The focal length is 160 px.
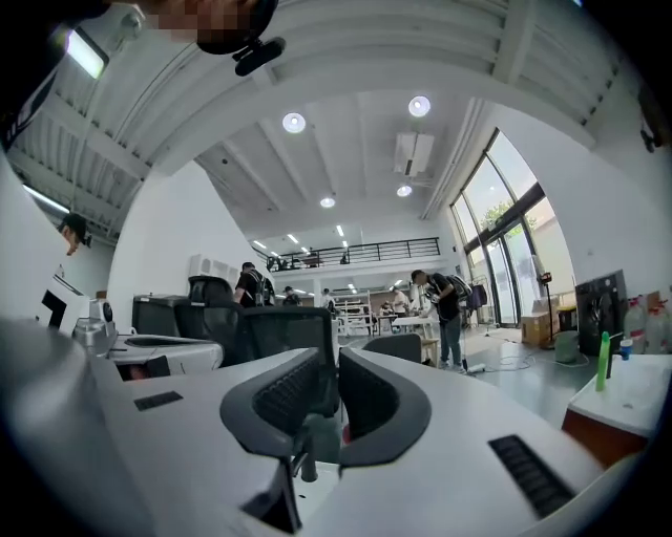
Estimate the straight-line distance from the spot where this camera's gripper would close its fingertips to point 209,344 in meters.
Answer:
0.129

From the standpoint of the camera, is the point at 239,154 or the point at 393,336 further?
the point at 239,154

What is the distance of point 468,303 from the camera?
3.410m

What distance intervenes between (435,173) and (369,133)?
237.6 cm

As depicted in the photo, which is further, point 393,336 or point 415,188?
point 415,188

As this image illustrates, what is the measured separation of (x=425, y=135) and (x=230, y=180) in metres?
5.377

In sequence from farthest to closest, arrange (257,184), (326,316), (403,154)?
(257,184)
(403,154)
(326,316)

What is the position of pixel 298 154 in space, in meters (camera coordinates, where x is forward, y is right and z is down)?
(3.548, -0.916, -2.904)

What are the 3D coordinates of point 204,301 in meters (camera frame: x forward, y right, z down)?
(0.713, -0.708, 0.189)

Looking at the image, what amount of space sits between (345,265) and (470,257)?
156.95 inches

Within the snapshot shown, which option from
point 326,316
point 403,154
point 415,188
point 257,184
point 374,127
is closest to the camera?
point 326,316

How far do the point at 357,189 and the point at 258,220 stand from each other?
369.8 cm

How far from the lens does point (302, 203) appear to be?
5323 millimetres

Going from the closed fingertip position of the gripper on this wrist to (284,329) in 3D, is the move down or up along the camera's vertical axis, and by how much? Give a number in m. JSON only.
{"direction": "down", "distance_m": 0.253}

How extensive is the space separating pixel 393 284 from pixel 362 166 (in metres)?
4.000

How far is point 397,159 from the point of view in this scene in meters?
3.643

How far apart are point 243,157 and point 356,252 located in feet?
14.553

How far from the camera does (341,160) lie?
152.05 inches

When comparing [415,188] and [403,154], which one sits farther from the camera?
[415,188]

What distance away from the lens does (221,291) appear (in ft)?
2.580

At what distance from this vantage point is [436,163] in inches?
145.70

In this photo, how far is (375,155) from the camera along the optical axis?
371.5 centimetres

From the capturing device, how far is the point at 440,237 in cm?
499.9

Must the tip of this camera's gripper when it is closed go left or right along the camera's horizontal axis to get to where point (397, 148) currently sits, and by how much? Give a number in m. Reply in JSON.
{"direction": "right", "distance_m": 1.593}

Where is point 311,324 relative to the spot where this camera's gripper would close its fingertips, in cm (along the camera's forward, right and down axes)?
(60.4, -10.0, 21.6)

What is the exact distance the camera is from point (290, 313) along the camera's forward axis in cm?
70.0

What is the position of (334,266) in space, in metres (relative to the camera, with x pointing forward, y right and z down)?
(5.399, 0.005, -0.002)
